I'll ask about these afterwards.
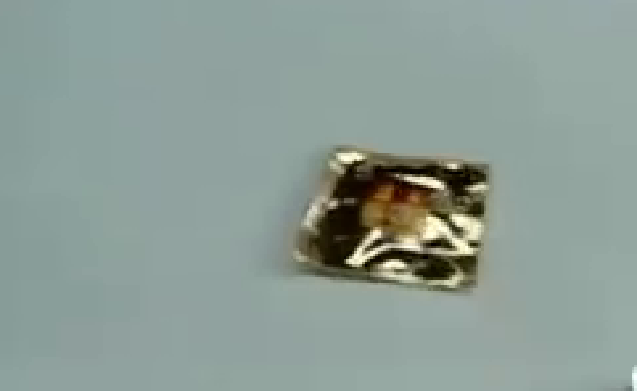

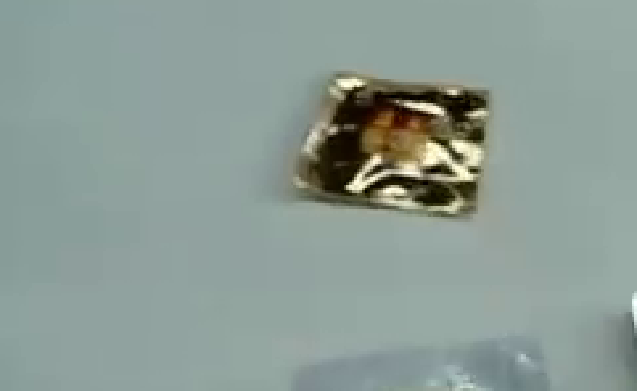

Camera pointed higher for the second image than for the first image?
No.
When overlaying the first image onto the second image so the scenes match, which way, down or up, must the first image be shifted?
Up.
